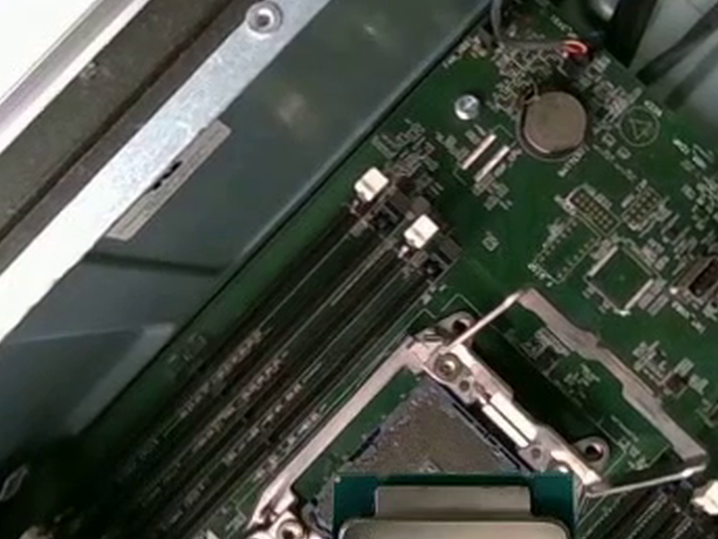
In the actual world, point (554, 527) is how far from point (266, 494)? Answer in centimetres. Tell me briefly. About 13.5 cm.
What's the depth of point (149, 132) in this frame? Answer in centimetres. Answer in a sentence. It's 11.6 cm away.
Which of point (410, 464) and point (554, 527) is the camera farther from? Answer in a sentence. Point (410, 464), it's more distant.
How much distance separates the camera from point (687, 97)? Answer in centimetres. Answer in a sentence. The depth is 27.1 cm.
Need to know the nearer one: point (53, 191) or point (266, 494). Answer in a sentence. The closer one is point (53, 191).
